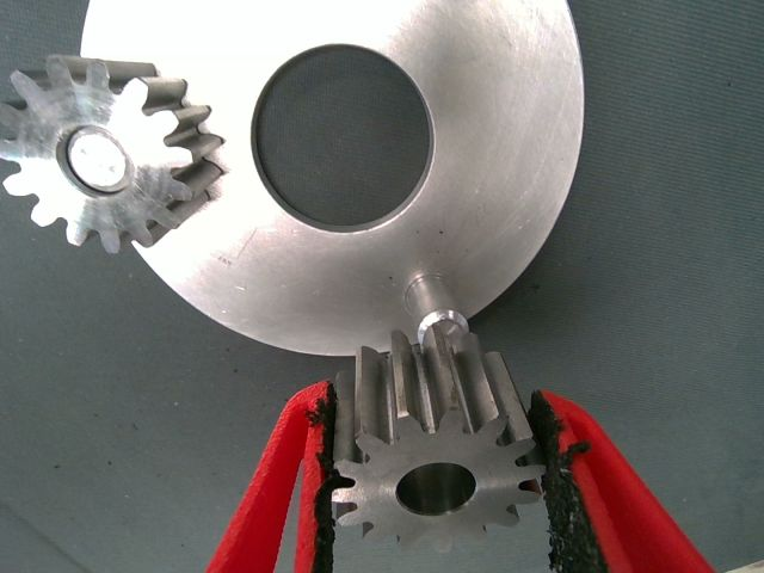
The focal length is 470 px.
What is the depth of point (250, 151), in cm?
12.5
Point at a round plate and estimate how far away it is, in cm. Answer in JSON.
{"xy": [299, 285], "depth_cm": 14.4}
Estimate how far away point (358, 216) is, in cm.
14.2
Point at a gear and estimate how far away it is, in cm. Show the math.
Position in the image: (110, 149)
Endpoints: (101, 240), (118, 62)
Span in the image = √((118 - 101)² + (240 - 62)²) = 179 px
Real span ≈ 3.8 cm
Distance = focal length · real span / span in the image = 470 · 3.8 / 179 = 10.0 cm
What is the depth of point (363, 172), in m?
0.14
